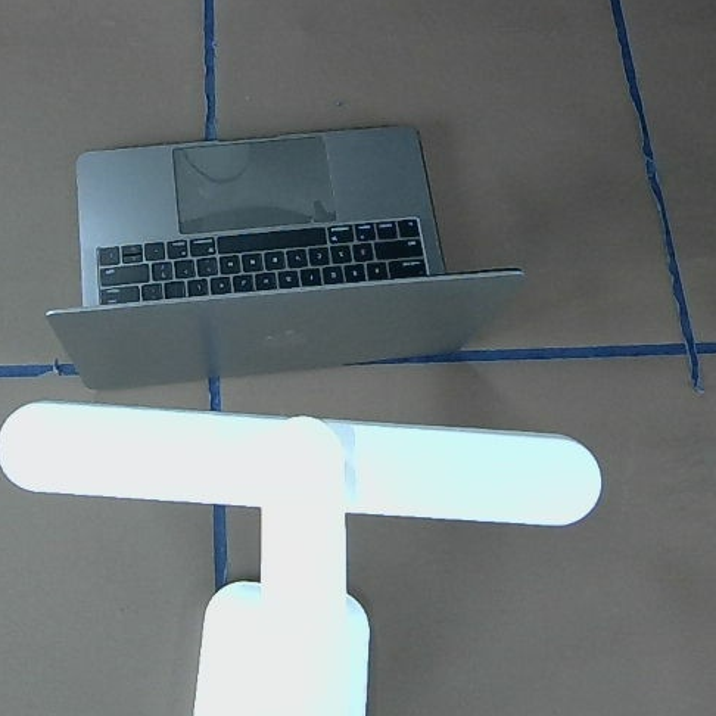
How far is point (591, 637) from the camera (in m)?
0.761
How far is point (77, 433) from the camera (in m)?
0.467
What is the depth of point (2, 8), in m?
0.970
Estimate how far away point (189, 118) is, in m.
0.928
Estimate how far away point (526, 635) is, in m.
0.755
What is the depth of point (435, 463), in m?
0.465
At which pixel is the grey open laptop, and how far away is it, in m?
(162, 279), 0.852 m
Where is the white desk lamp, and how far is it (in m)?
(282, 672), 0.423 m
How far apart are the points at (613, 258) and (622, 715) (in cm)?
36.4
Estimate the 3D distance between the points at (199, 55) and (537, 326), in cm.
39.7
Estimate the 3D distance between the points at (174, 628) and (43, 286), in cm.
29.6
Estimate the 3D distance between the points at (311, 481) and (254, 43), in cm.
58.9
